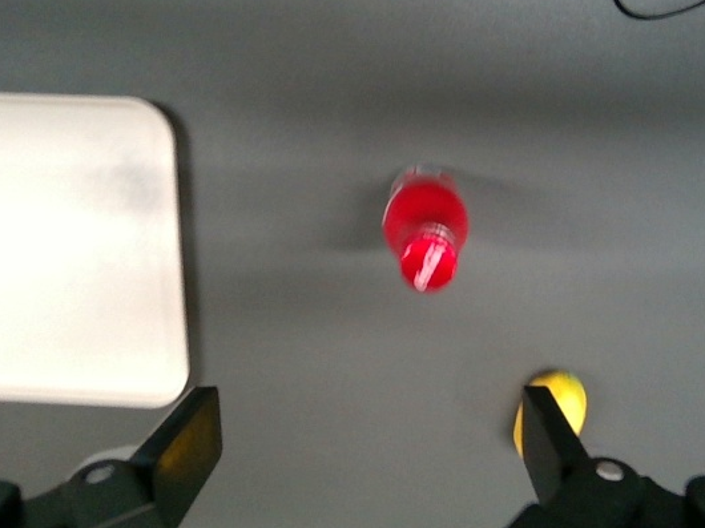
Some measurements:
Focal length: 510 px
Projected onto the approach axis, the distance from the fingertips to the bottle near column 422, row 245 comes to 0.084 metres.
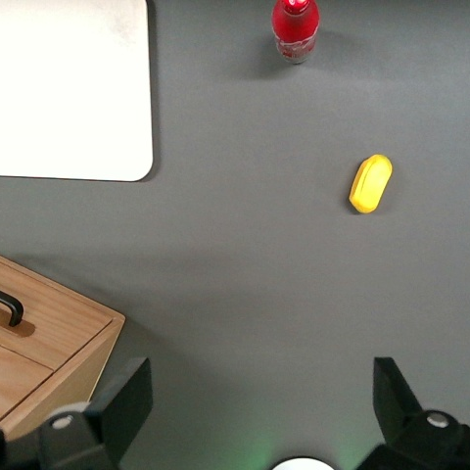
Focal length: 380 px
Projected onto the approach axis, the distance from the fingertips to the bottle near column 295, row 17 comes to 0.232 metres.
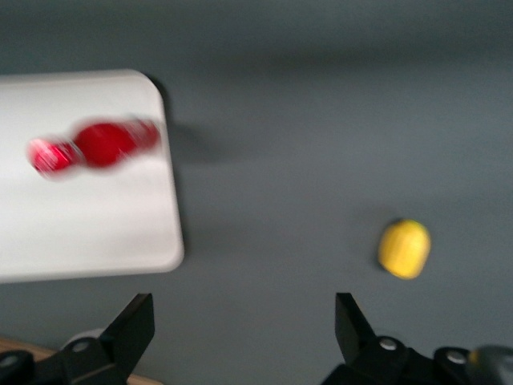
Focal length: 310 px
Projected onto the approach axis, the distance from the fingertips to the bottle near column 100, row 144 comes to 0.118 metres.
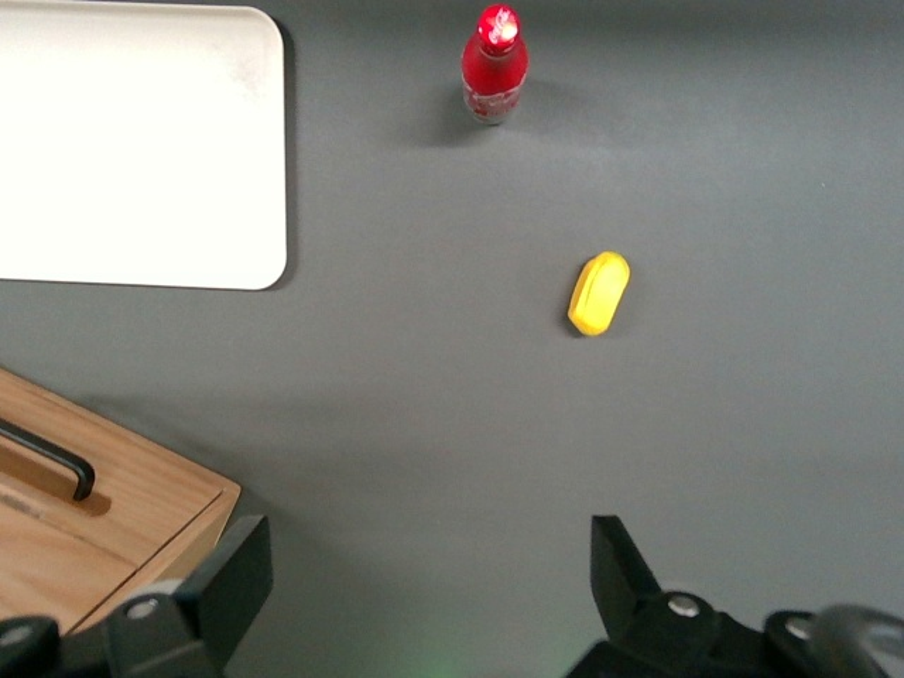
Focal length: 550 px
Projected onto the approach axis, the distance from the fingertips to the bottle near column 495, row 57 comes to 0.241 metres.
